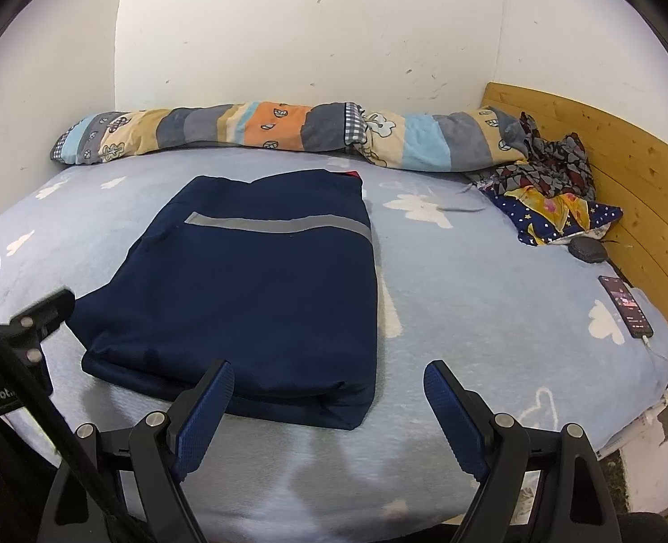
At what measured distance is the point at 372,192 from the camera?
53.8 cm

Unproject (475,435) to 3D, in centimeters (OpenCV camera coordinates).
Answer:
(4.2, 4.7, 6.2)

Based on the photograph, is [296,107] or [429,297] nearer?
[429,297]

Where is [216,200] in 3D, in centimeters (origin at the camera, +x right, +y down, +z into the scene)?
(-15.3, -9.4, 33.2)

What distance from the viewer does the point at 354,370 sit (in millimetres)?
181

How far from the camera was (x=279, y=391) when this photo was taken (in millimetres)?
164

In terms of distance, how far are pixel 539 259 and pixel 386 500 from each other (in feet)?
1.65

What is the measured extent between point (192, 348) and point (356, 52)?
135.7cm

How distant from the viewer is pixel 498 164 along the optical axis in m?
0.63

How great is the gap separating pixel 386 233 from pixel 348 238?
145mm

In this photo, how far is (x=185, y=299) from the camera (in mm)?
208

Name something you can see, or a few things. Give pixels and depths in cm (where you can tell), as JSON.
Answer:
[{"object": "grey reflective band", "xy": [280, 223]}, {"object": "long rolled quilt", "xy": [289, 133], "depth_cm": 70.1}, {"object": "wooden headboard", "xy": [625, 166]}, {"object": "bed", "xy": [491, 292], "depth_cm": 33.0}, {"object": "phone", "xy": [625, 304]}]

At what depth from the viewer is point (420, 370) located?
0.755ft

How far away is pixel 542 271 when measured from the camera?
40.0 cm

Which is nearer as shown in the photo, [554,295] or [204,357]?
[204,357]

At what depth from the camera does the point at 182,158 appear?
67.3 centimetres

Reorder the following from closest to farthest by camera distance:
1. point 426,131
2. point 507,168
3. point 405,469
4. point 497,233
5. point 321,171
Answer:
point 405,469 < point 321,171 < point 497,233 < point 507,168 < point 426,131

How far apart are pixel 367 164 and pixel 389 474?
72.4 centimetres
